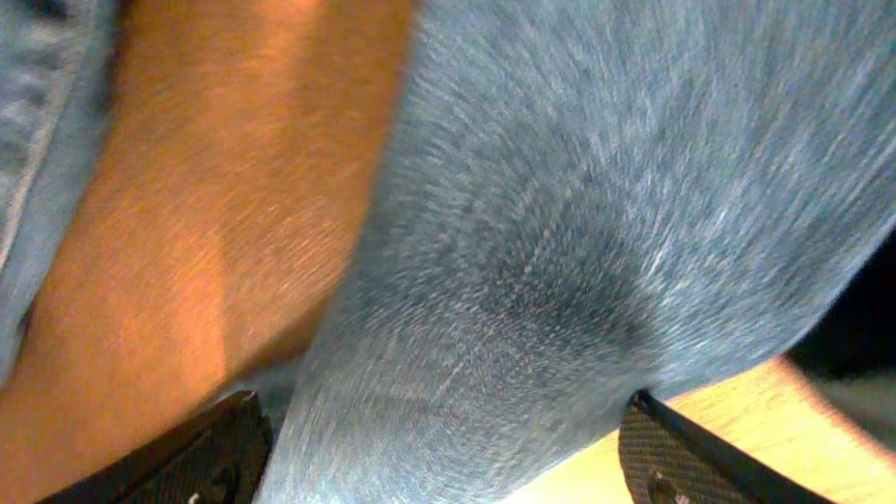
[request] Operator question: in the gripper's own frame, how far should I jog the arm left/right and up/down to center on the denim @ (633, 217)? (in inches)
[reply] You'd move 2.2 inches right and 0.9 inches up.
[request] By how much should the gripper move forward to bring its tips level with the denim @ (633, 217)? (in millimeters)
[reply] 57 millimeters.
